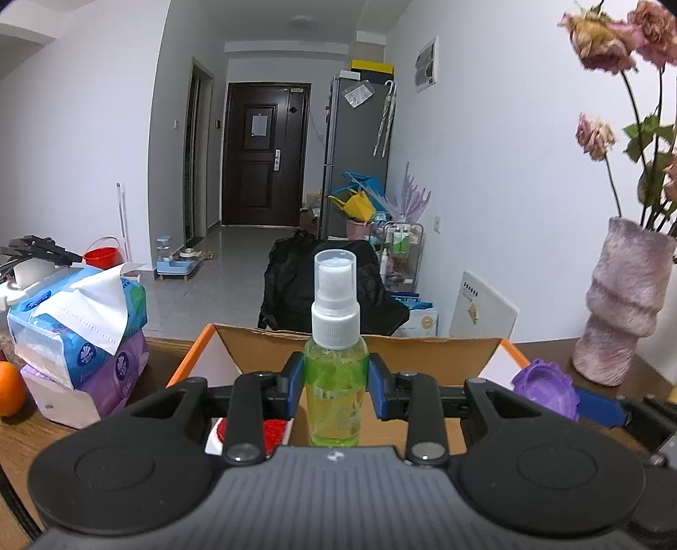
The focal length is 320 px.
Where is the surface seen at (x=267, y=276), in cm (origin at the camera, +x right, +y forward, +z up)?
(-28.4, 128.0, 2.2)

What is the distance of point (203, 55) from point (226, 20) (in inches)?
22.75

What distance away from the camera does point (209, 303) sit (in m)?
2.14

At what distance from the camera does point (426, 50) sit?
1.67 metres

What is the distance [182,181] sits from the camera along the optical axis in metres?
2.93

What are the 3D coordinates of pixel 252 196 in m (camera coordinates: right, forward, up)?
(-1.235, 4.425, 1.250)

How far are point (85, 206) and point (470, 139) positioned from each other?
2921 mm

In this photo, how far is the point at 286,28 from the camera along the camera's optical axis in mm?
3005

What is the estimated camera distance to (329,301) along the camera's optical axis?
5.09 inches

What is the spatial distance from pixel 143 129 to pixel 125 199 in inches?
23.31

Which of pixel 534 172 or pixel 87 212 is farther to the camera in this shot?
pixel 87 212

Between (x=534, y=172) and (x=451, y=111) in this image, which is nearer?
(x=534, y=172)

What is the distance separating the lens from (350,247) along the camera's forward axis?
1.43m

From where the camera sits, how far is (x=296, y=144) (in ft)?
13.94

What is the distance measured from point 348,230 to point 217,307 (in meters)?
1.24

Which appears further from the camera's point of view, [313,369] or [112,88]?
[112,88]

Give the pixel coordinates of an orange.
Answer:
[10, 389]

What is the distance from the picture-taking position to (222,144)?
407.8cm
